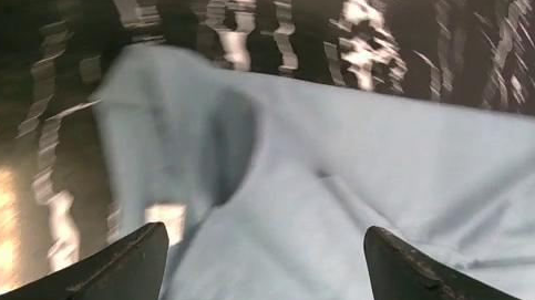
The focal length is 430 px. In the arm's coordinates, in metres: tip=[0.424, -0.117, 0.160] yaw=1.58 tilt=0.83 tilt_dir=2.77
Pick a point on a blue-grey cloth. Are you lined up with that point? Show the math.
Blue-grey cloth: pixel (283, 167)
Going straight down, the gripper lands at: (184, 184)
Gap right in the picture ~ 0.069 m
Gap up in the picture ~ 0.010 m
Picture right, in the arm's axes = (cos(yaw), sin(yaw)) = (cos(1.58), sin(1.58)) = (-0.009, 1.000)
Picture up, in the arm's axes = (-sin(yaw), cos(yaw)) = (-1.000, -0.009)
Move = gap right * picture right + gap up * picture up = 0.069 * (-0.009, 1.000) + 0.010 * (-1.000, -0.009) = (-0.011, 0.069) m
New position = tip + move = (0.424, -0.117) + (-0.011, 0.069) = (0.413, -0.048) m
Length of the move = sqrt((-0.011)**2 + 0.069**2) = 0.070 m
Lined up (within 0.02 m)? 0.070 >= 0.02, so no
